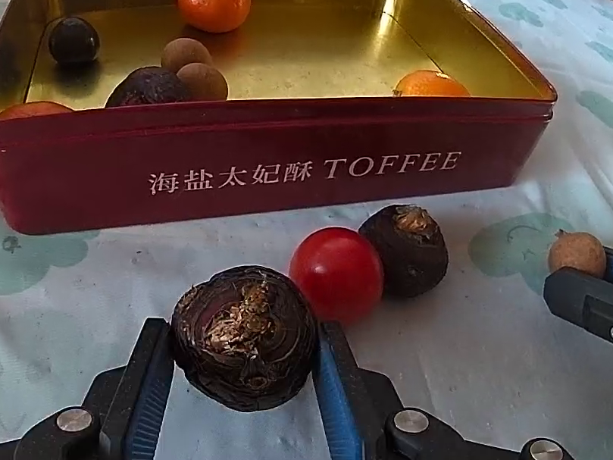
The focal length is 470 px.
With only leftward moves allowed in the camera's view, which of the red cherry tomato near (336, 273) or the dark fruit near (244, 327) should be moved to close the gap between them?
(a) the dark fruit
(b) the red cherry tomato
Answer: b
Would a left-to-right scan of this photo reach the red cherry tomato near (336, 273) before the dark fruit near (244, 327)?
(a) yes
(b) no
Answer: b
